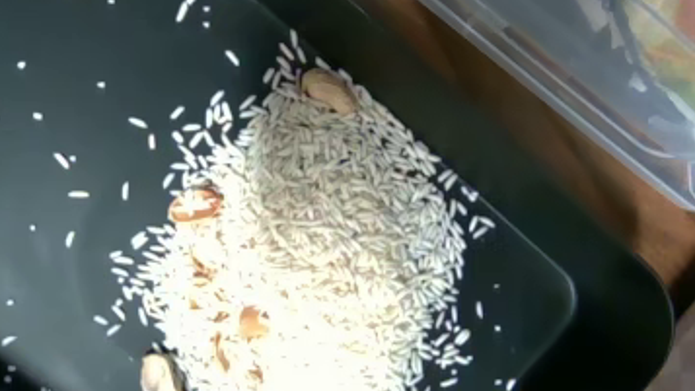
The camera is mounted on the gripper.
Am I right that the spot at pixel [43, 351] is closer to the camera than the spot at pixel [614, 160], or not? Yes
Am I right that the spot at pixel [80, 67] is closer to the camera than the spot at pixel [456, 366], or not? Yes
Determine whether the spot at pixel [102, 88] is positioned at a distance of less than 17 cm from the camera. No
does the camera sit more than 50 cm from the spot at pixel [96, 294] No
